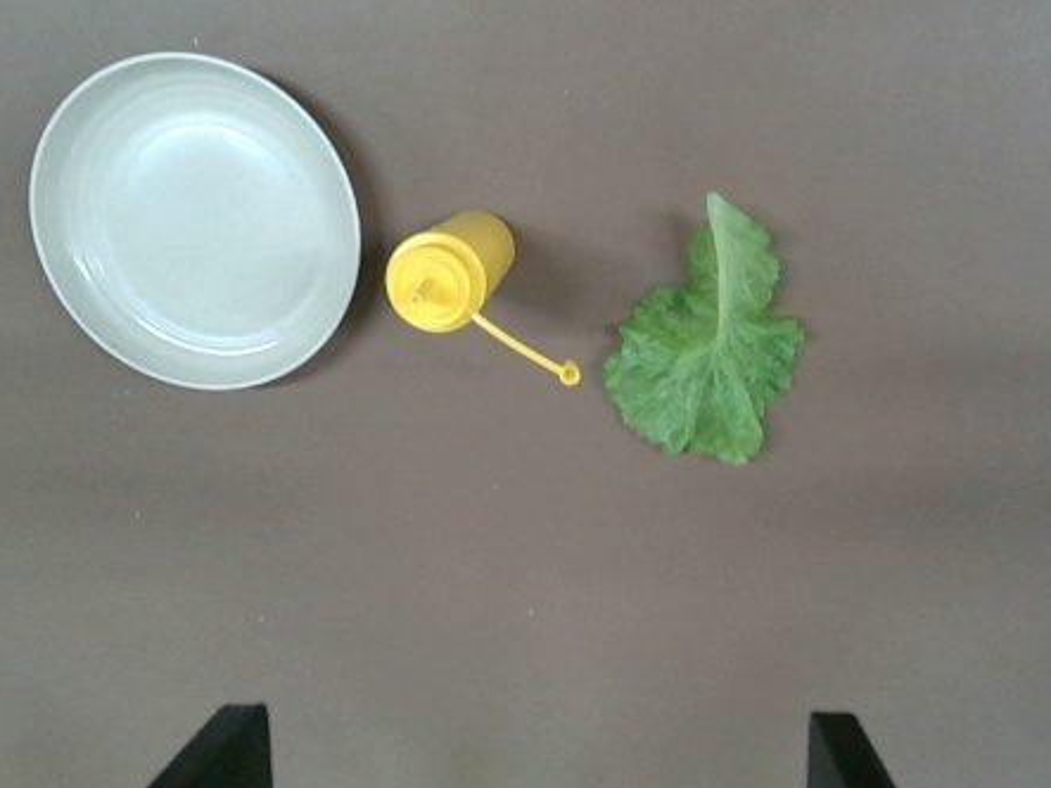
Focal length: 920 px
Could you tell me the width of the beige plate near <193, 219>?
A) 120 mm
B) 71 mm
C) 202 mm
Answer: C)
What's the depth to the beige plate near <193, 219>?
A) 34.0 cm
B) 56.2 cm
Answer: B)
